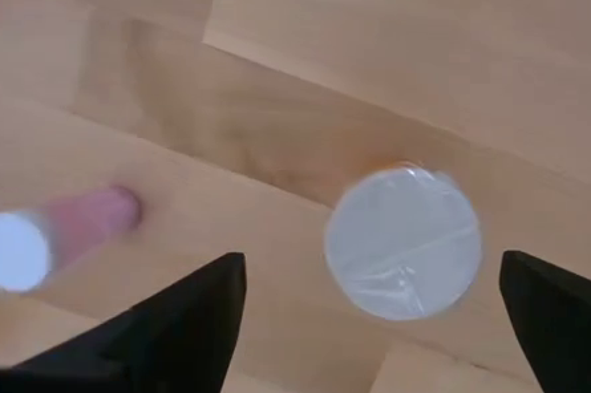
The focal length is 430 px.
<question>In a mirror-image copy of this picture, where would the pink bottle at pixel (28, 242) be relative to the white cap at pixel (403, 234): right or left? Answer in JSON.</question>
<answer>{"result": "right"}</answer>
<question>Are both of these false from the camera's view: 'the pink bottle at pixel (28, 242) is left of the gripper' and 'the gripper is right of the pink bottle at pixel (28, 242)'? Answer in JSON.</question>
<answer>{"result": "no"}</answer>
